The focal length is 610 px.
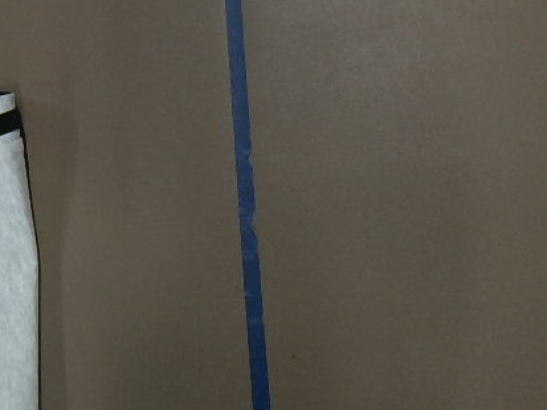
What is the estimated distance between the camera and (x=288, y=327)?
0.351 metres

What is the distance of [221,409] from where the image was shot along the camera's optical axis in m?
0.347

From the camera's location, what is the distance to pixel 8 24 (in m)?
0.393

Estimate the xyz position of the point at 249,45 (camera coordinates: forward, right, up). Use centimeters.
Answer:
(37.6, -1.5, 9.7)

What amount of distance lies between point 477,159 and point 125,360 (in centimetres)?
23.3

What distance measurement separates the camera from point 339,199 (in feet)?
1.175

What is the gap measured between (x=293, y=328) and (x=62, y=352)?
140 millimetres

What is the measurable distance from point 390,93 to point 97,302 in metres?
0.213

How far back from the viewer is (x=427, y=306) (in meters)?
0.346

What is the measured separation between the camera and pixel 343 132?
1.192ft

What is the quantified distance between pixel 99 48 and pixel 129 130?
5.8 centimetres

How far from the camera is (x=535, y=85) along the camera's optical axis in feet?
1.175

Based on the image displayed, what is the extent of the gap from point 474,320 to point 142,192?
0.203 m

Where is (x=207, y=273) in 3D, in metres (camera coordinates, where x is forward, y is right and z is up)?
(0.359, -0.039, -0.040)

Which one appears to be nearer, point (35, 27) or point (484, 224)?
point (484, 224)

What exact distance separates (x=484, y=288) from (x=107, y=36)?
0.271m

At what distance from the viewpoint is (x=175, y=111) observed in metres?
0.374

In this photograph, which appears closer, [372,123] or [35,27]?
[372,123]

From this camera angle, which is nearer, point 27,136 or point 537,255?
point 537,255

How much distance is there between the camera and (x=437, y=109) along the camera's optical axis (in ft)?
1.183

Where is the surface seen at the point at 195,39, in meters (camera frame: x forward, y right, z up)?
(0.379, -0.049, 0.103)
